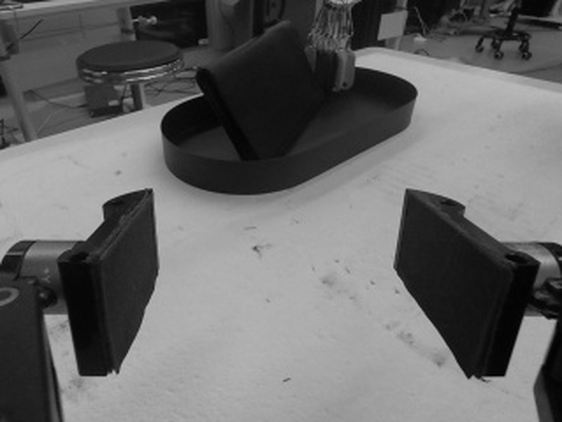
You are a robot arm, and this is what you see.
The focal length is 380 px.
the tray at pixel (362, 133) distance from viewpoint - 35.0 cm.
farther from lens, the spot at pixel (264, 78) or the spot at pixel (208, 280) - The spot at pixel (264, 78).
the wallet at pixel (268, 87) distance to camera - 34.7 cm.
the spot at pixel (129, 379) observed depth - 17.4 cm.
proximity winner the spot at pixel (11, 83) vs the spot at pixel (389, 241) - The spot at pixel (389, 241).
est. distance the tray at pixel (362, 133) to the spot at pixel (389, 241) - 12.5 cm.
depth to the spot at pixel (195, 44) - 271.5 cm.
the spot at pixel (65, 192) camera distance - 29.6 cm.
